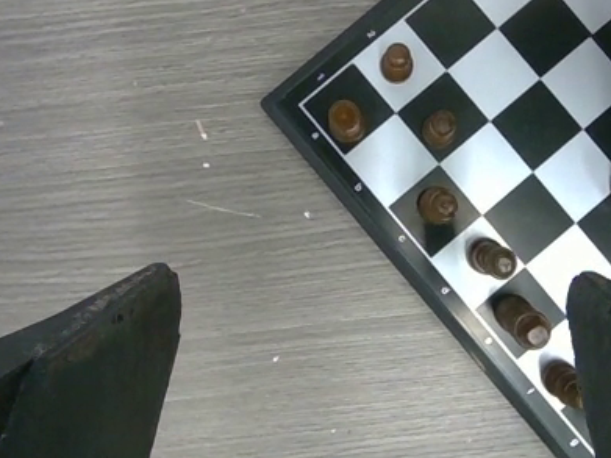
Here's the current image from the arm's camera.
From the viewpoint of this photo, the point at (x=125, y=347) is 12.2 centimeters away.
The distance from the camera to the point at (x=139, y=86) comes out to 34.4 centimeters.
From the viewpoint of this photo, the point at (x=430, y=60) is 31.2 centimeters away.
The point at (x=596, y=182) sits 30.5 centimeters from the camera.
